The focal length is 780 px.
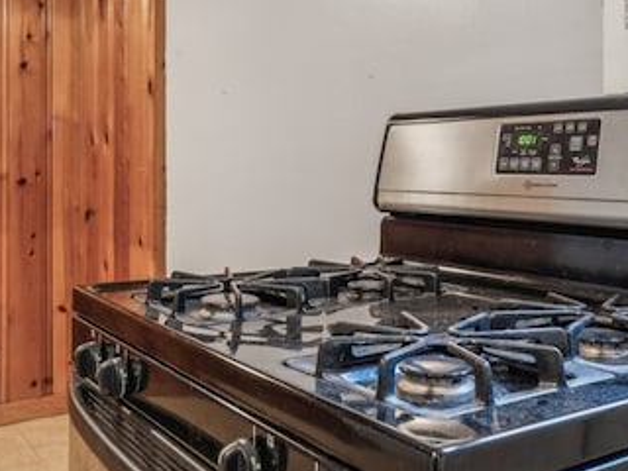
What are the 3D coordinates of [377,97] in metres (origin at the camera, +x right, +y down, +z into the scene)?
(0.14, -0.31, 1.70)

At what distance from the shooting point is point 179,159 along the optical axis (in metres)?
2.41

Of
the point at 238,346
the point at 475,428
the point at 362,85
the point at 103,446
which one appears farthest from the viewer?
the point at 362,85

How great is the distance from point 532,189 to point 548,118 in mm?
108

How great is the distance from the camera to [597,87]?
1.28 metres

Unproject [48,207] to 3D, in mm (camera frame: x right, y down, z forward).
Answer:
(-1090, -119, 3173)

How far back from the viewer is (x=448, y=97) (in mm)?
1537

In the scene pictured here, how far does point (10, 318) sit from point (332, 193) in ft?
6.19

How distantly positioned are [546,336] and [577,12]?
0.73 m

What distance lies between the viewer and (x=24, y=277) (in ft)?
10.4

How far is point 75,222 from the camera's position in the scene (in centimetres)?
317

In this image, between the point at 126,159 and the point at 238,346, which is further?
the point at 126,159

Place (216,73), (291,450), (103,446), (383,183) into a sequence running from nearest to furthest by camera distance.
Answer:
(291,450)
(103,446)
(383,183)
(216,73)

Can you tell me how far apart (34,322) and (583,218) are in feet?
8.63

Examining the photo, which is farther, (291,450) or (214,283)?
(214,283)

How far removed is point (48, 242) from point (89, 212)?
0.92ft

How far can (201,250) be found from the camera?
2.33 metres

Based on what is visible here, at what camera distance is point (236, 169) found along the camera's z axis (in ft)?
7.12

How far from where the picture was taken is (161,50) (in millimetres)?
2431

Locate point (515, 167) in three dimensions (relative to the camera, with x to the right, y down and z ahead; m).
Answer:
(0.31, -0.10, 1.19)

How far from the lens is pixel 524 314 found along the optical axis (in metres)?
0.90

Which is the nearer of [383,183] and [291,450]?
[291,450]

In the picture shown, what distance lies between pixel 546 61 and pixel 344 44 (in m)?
0.56
